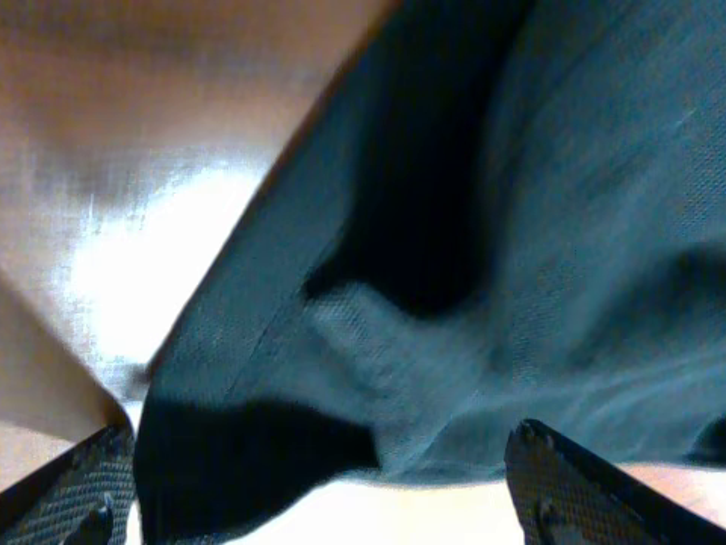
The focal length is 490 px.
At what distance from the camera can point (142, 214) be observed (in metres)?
0.067

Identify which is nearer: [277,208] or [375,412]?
[277,208]

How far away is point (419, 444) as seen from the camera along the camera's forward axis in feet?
0.367

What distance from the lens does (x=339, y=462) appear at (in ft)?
0.357

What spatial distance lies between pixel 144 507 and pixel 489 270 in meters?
0.081

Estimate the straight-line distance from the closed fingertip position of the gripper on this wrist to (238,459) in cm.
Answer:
1.9

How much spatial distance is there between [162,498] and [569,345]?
0.093 m

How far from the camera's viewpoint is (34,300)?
6.9cm

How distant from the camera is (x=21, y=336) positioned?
0.234 feet

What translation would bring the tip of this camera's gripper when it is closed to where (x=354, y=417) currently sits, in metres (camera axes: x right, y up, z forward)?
(0.007, 0.002, 0.012)

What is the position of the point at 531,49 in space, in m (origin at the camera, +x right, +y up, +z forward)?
(0.024, 0.032, 0.073)

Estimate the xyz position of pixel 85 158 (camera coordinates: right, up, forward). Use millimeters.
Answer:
(-35, 15, 60)

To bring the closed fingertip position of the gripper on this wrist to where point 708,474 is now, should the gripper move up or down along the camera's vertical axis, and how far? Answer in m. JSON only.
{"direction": "down", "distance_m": 0.061}

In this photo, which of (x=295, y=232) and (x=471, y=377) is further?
(x=471, y=377)

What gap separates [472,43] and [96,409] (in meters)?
0.087

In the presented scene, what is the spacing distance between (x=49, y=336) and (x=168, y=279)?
21mm

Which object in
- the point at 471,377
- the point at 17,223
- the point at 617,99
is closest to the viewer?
the point at 17,223

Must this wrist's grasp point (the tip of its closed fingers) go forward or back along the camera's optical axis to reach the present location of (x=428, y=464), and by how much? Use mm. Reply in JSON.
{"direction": "forward", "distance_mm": 33}

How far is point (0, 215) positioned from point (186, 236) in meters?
0.024

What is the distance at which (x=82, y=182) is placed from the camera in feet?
0.202

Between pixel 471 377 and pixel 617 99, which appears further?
pixel 471 377

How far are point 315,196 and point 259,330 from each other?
2.8cm

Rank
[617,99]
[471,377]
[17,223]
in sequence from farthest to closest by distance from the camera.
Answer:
[471,377], [617,99], [17,223]

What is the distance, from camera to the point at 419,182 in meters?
0.081

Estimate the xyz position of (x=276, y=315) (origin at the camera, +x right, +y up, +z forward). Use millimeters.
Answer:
(-16, -8, 86)

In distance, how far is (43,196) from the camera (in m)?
0.061

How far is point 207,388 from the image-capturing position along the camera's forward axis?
0.091 m
